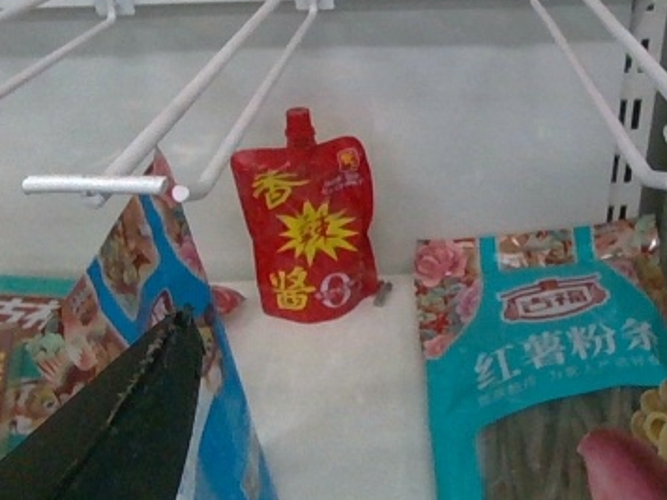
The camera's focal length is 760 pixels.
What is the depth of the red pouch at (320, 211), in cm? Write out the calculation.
Physical size ≈ 9.1 cm
Opposite edges: (248, 228), (371, 200)
Apparent size = sqrt((371 - 248)^2 + (228 - 200)^2) = 126 px
Depth = focal length * physical size / apparent size = 760 * 9.1 / 126 = 54.9 cm
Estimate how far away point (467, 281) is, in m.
0.593
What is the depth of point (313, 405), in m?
0.517
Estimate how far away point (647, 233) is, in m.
0.616
